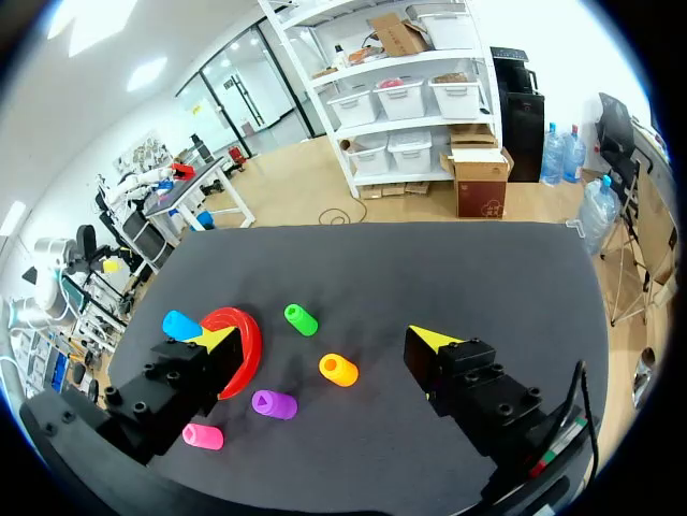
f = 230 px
Looking at this photo, what's the depth of point 412,139, in mm?
1417 millimeters
Estimate how far point 213,263 lies from point 221,343 in the physical scene. [mm]
529 millimeters
How far away from the viewer does point 394,224 sit, in mm?
400 millimeters
Point 394,224 is how far from point 403,405, in mm?
300 millimeters
How far off is point 221,343 from whoever took this picture, in mm?
88 millimeters
